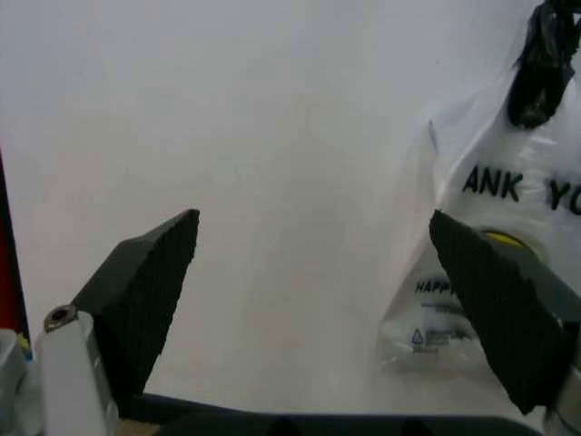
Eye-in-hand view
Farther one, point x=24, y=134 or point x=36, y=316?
Point x=36, y=316

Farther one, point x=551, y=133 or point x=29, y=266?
Point x=29, y=266

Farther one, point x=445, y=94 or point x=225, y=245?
Point x=225, y=245

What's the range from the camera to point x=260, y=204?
Around 46.2 cm

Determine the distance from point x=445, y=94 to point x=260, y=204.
Around 29.3 cm

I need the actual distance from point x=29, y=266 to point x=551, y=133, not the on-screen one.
Around 83.3 cm

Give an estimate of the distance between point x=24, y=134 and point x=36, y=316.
Around 24.9 cm

